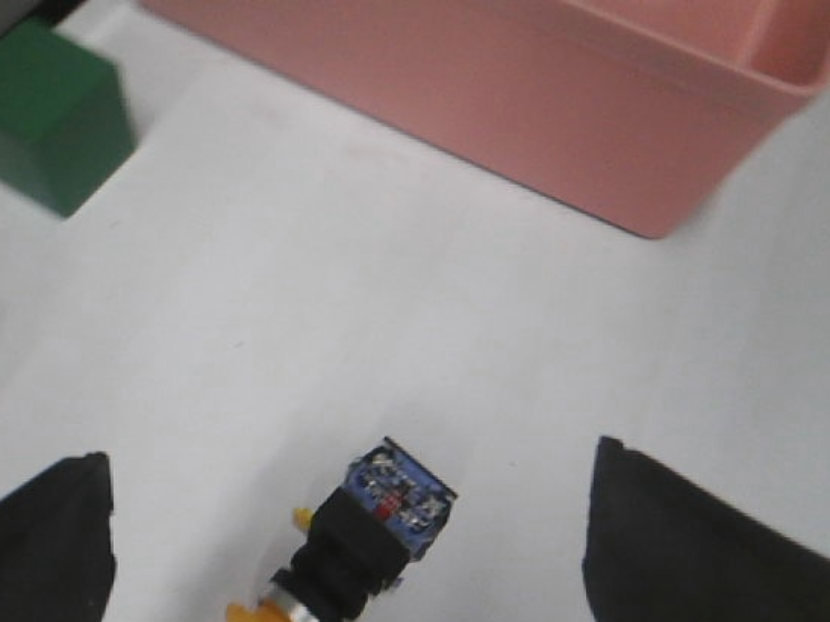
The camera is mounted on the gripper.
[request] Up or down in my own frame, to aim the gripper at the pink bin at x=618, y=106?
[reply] Up.
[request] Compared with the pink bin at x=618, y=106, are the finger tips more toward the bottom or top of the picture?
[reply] Bottom.
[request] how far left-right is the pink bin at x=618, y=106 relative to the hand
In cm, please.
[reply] 10.1 cm right.
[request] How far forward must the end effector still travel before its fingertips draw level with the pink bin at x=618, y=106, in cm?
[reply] 18.6 cm.
